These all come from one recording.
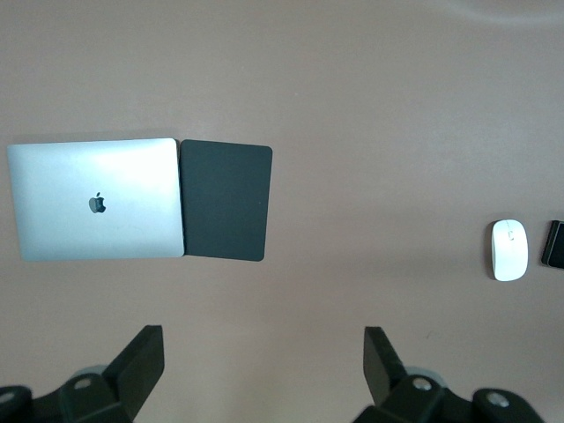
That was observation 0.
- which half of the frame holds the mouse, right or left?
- Right.
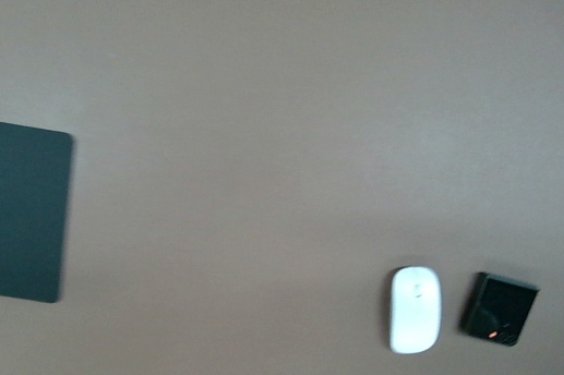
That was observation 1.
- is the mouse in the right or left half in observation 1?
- Right.
